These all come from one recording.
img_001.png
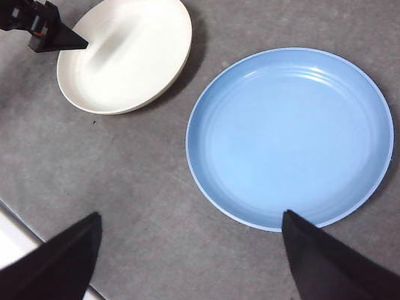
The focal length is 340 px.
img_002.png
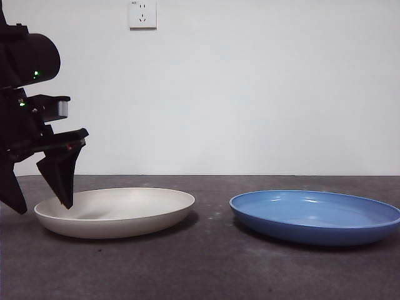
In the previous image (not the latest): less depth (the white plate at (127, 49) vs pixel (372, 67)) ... Pixel (372, 67)
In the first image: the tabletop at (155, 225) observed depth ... 14.5 in
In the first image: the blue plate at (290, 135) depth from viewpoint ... 14.0 in
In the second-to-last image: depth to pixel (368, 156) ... 12.6 in
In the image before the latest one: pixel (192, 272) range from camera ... 13.4 in
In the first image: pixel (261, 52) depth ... 16.2 in
